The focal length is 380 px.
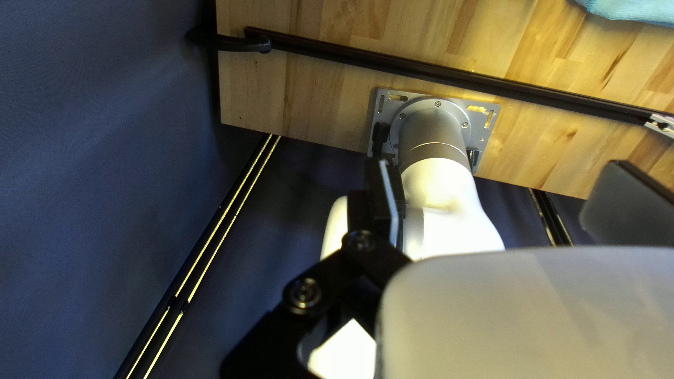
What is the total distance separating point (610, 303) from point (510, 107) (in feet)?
1.771

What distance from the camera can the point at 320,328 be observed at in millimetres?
96

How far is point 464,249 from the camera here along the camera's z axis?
1.110ft

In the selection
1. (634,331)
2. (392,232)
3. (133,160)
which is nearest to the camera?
(634,331)

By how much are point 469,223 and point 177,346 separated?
20.32 inches

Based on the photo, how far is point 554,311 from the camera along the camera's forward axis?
0.067 meters

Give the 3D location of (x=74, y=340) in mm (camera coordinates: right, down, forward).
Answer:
(-298, 180, 428)

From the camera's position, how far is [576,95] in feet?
1.712

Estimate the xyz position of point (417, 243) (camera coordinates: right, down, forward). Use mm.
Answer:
(76, 55, 344)

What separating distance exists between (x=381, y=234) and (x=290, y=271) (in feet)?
2.184

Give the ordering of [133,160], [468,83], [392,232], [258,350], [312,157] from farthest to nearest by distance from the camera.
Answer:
[312,157], [468,83], [133,160], [392,232], [258,350]

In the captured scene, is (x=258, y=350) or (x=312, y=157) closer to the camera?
(x=258, y=350)

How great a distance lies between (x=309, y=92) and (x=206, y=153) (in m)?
0.225

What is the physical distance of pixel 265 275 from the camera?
0.731 m

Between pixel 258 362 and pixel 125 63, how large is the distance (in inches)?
16.71

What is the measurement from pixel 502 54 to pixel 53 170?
0.541 meters

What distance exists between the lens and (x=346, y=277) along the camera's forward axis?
99 millimetres

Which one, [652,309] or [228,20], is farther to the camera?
[228,20]

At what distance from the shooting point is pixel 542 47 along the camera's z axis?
1.629 ft

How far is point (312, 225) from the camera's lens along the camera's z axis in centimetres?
84.0

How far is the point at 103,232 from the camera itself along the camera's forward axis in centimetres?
43.6

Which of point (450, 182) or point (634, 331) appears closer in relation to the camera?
point (634, 331)

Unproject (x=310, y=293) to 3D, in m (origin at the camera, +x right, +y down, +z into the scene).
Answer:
(-0.006, 0.027, 0.093)
